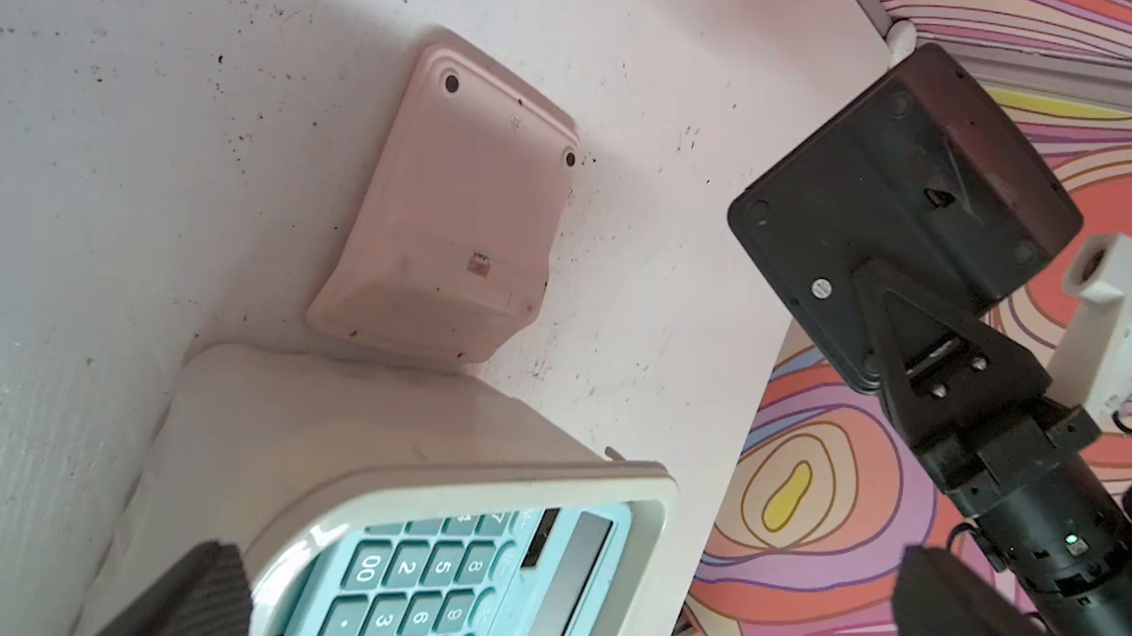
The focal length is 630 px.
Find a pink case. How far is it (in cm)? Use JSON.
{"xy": [441, 276], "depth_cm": 30.6}
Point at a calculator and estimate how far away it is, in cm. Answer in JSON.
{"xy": [441, 614], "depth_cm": 26.5}
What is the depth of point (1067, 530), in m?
0.287
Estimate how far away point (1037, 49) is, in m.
0.645
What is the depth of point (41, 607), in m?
0.255
